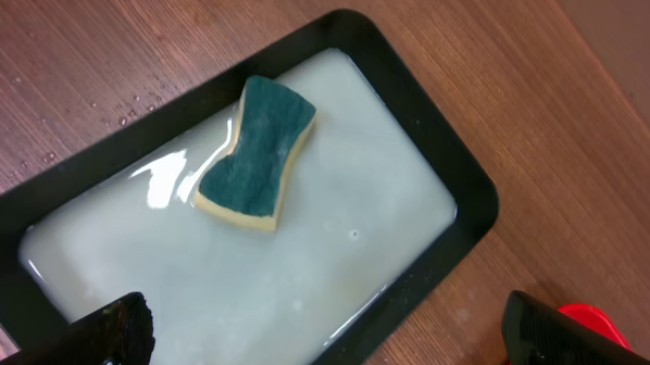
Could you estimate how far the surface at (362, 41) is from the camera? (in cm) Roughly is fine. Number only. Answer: 27
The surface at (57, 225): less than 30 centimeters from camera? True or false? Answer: True
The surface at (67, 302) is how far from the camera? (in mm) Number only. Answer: 199
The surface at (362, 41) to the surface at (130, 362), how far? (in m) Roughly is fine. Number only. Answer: 0.25
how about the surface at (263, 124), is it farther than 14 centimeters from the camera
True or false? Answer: True
